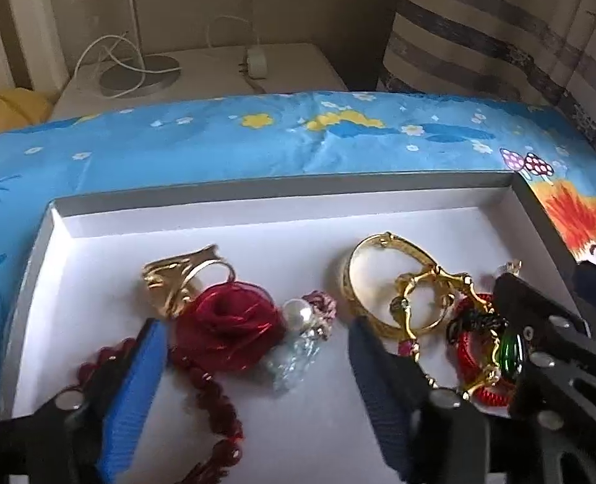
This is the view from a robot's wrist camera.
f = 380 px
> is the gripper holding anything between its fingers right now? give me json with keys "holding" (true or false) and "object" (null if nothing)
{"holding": false, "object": null}
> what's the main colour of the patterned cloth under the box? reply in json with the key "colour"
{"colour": "blue"}
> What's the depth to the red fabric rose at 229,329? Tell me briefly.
Estimated at 14.8 cm.
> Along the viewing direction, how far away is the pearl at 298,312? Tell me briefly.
Estimated at 15.2 cm.
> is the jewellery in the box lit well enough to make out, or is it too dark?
it's lit well enough to make out, with soft light across the box.
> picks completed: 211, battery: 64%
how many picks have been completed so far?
211 picks
